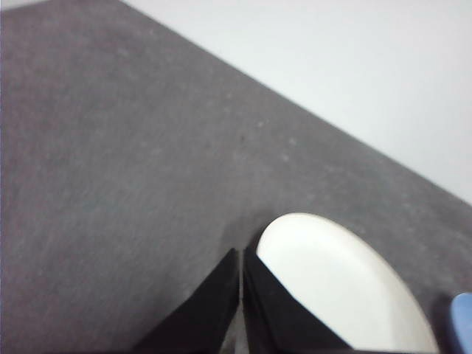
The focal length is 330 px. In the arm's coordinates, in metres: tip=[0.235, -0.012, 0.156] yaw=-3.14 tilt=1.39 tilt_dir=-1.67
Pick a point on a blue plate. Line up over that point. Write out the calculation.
Blue plate: pixel (462, 317)
Where the gripper would land: below the picture
Offset right in the picture ≈ 0.369 m
Offset up in the picture ≈ 0.169 m
Picture right, in the arm's axes = (cos(yaw), sin(yaw)) = (cos(-3.14), sin(-3.14)) = (-1.000, -0.002)
Picture up, in the arm's axes = (-sin(yaw), cos(yaw)) = (0.002, -1.000)
Move = offset right × picture right + offset up × picture up = 0.369 × (-1.000, -0.002) + 0.169 × (0.002, -1.000) = (-0.369, -0.170) m
Goal = tip + move = (0.235, -0.012) + (-0.369, -0.170) = (-0.134, -0.182) m
Distance to move = √((-0.369)² + (-0.170)²) = 0.406 m
Lined up already (within 0.02 m)? 0.406 ≥ 0.02, so no
